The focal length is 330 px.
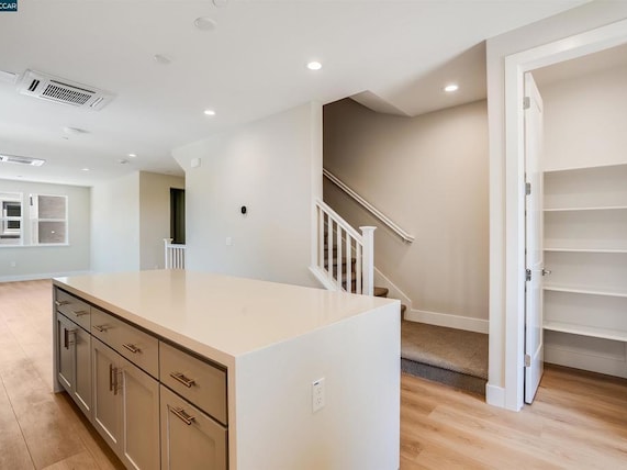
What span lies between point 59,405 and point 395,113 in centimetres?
417

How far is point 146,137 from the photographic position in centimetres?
485

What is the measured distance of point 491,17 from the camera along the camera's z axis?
6.83 ft

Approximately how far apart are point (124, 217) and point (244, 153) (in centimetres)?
508

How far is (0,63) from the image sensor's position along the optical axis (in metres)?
2.67

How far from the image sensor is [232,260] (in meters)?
4.57

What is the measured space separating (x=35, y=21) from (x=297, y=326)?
8.52 feet

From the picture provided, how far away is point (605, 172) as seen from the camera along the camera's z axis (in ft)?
8.77

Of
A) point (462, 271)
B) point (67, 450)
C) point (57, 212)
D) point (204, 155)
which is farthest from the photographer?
point (57, 212)

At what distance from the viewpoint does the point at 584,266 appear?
2.76 metres

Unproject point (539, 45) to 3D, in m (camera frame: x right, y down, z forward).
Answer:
(1.47, -1.23, 2.11)

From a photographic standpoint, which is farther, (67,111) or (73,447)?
(67,111)

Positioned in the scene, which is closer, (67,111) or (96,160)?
(67,111)

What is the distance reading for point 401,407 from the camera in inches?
89.7

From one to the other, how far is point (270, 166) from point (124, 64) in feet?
5.71

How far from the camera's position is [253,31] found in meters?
2.28

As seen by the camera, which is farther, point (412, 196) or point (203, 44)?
point (412, 196)

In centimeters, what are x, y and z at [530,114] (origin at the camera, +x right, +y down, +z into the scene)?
(154, -85, 229)

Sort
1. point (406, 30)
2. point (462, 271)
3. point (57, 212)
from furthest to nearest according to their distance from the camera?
point (57, 212) → point (462, 271) → point (406, 30)

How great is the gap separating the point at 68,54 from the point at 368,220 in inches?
132

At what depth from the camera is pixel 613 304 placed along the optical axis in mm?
2640

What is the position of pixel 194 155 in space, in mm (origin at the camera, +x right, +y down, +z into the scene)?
(-1840, -1239, 5201)

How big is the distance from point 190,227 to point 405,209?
11.0ft
